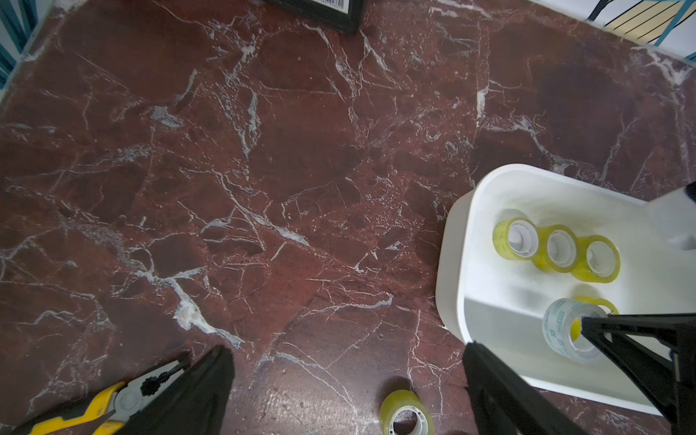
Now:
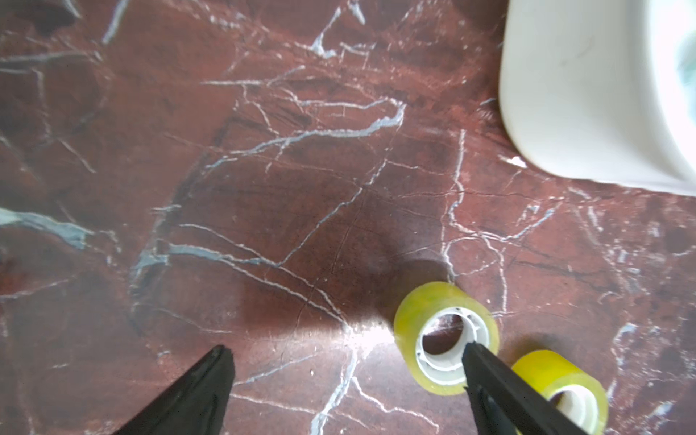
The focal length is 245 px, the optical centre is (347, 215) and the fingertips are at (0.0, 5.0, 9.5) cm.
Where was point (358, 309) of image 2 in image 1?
[361, 400]
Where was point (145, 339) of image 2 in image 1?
[252, 401]
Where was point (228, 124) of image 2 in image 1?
[313, 297]
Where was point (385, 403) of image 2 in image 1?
out of view
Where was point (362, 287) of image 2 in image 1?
[364, 388]
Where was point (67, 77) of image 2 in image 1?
[253, 272]
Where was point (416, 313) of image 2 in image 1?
[391, 407]
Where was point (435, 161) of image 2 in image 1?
[405, 324]
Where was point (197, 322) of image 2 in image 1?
[280, 395]
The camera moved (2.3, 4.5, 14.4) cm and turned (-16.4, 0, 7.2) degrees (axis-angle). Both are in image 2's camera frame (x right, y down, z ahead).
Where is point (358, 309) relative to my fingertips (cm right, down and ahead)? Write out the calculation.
Same point in image 1: (361, 400)
Lens distortion: small, but non-square pixels can throw off triangulation
Estimated depth ≈ 12.2 cm
Right of the camera ≈ 0.5 cm
Down from the camera ≈ 4.4 cm
From the fingertips = (right, down, depth) - fingertips = (0.5, 4.4, 12.2) - (0.0, 5.0, 9.5) = (0.5, -0.6, 2.7) cm
Between the fingers? no
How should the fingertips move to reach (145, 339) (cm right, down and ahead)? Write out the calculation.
Same point in image 1: (252, 401)
Lens distortion: small
With the camera's turn undone = (252, 401) rotated by (16.4, 0, -7.2) degrees = (283, 316)
Shift in x = 283 - 145 = 138 px
Pixels from centre = 283 - 347 = -64 px
Depth = (focal length * move right - pixels from centre * move ahead) / shift = (245 * 2.3 - (-64) * 14.4) / 138 = (563.5 - (-921.6)) / 138 = 1485.1 / 138 = 10.8 cm
Right of the camera ≈ -9.0 cm
Down from the camera ≈ 5.1 cm
From the fingertips = (right, down, depth) - fingertips = (-9.0, 5.1, 10.8) - (0.0, 5.0, 9.5) = (-9.0, 0.1, 1.3) cm
Between the fingers? no
